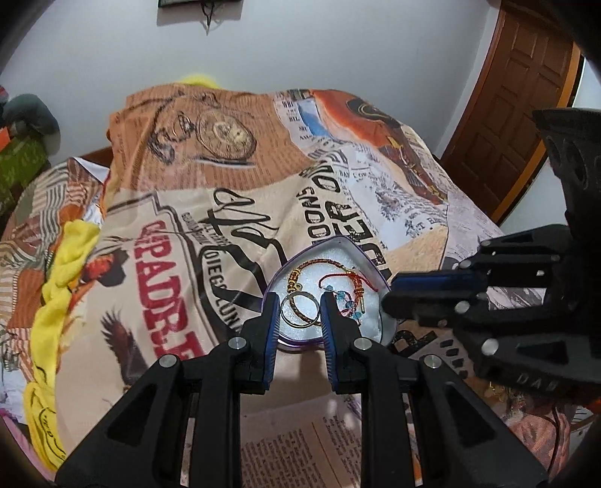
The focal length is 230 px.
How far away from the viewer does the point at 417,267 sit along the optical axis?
210mm

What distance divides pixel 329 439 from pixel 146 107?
0.520 m

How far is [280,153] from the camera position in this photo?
1.461 ft

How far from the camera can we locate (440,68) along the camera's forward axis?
1.140 metres

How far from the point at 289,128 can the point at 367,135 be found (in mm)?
195

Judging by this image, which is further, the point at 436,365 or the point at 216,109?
the point at 216,109

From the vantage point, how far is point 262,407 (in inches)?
5.14

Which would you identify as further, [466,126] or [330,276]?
[466,126]

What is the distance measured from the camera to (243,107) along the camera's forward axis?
0.497 m

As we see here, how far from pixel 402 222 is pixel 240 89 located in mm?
1193

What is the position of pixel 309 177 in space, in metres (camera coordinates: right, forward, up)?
(0.010, 0.289, 0.083)

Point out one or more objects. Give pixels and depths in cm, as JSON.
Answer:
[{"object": "bed", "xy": [413, 244], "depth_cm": 23.1}, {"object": "heart-shaped box", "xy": [372, 313], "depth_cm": 16.7}]

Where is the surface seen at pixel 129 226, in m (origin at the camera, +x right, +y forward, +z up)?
(-0.246, 0.262, 0.022)

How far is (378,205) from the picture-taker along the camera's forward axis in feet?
0.915

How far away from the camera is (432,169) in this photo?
0.476 metres

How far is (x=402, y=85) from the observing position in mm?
1234

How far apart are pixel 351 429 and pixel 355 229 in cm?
19.4

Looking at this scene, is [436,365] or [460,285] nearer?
[436,365]
